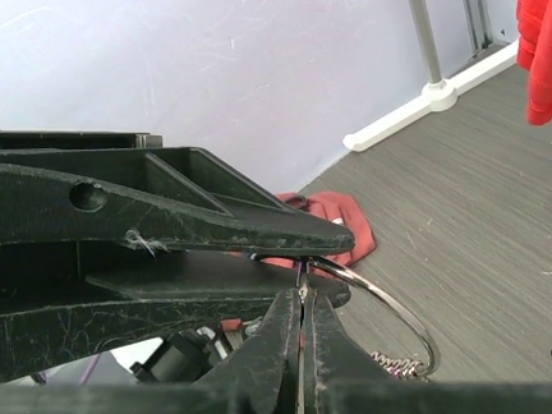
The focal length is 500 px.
Does the camera see point (128, 151) at a greater distance than point (298, 187)? True or false?

false

How much further from the camera does point (482, 120) appear to be than point (525, 366)? No need to be exact. Tell me briefly.

Looks like 12 inches.

Camera-to-point (454, 334) range? No need to be exact. Tell me briefly.

About 22 inches from the camera.

distance from camera to point (249, 148)? No need to be exact. Tell me briefly.

Estimated at 35 inches.

What's the camera depth reading for point (519, 225)? No need to be exact. Tell me briefly.

Maybe 25 inches.

